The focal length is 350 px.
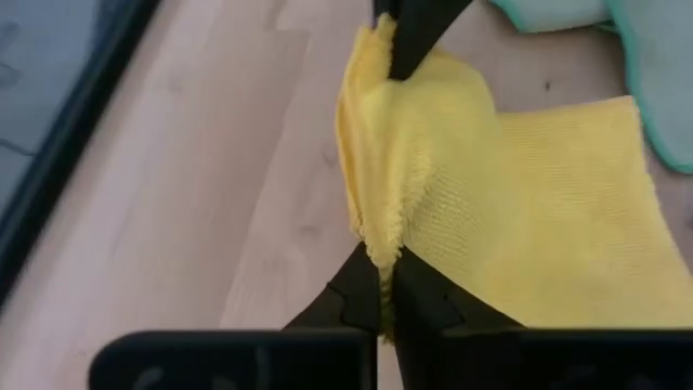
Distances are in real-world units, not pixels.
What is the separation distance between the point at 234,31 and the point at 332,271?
8.74 inches

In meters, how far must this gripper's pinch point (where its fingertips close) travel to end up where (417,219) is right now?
0.017

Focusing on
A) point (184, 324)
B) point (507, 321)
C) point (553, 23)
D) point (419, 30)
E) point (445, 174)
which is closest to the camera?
point (507, 321)

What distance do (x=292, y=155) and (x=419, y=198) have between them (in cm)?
15.0

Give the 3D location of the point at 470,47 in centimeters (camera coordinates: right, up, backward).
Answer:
(8.8, 11.0, -25.4)

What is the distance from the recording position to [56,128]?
265 millimetres

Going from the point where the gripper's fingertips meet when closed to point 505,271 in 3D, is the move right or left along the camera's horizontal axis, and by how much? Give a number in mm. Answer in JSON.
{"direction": "right", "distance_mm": 60}

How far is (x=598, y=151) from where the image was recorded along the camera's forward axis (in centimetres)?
18.5

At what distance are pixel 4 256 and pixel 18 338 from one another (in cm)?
5.6

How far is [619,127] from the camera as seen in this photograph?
0.618 feet

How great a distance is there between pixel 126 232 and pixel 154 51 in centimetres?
16.3

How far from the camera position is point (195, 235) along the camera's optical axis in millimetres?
236

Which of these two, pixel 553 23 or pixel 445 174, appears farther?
pixel 553 23

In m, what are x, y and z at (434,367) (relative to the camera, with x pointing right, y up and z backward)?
(0.015, -0.030, -0.061)

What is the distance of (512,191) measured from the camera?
17.4 centimetres

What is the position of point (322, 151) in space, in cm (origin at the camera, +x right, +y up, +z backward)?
(-1.9, 3.3, -24.3)

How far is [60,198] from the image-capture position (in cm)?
26.3

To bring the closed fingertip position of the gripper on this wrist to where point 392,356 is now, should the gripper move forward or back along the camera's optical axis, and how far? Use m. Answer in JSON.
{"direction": "forward", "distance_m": 0.083}

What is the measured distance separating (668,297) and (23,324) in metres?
0.376

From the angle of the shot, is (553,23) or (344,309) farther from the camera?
(553,23)

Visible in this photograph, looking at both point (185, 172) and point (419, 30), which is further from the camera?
point (185, 172)

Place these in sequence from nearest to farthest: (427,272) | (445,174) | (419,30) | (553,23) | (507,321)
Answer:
(507,321) → (427,272) → (445,174) → (419,30) → (553,23)

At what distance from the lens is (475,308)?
65 mm

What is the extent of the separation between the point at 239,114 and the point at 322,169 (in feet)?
0.272

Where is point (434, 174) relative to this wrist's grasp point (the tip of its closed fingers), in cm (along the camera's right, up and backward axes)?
(1.9, 2.7, -1.0)

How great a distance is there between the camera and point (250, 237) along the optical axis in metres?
0.229

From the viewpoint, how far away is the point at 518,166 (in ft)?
0.601
